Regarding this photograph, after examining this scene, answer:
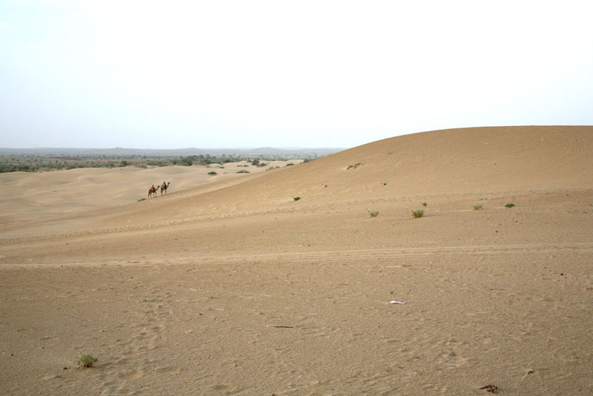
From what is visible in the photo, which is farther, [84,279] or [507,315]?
[84,279]

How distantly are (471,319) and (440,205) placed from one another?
13.1 metres

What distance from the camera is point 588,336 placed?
21.8 ft

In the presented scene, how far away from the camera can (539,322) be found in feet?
23.9

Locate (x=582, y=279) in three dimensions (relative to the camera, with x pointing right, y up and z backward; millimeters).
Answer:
(5121, -1468, -9375)

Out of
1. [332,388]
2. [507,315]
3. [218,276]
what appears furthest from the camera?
[218,276]

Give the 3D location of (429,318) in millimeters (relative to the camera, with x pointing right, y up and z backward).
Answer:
(1940, -1756, -7629)

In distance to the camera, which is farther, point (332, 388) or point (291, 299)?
point (291, 299)

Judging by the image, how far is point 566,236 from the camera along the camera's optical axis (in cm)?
1343

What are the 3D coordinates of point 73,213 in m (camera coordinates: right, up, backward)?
(-15.06, -1.03, -35.38)

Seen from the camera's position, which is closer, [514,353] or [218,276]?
[514,353]

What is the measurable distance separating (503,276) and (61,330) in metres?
7.63

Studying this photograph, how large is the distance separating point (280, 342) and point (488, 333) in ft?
9.02

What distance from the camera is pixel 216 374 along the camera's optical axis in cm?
578

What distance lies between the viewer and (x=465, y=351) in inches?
249

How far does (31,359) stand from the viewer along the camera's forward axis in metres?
6.25

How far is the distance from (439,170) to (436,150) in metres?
5.13

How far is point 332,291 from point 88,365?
4483 millimetres

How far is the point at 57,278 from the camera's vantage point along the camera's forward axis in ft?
36.4

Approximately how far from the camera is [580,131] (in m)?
36.7

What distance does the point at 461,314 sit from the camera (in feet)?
25.5

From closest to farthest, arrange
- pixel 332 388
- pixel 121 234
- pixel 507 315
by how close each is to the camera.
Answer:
pixel 332 388 → pixel 507 315 → pixel 121 234

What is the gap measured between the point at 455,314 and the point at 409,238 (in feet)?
22.1
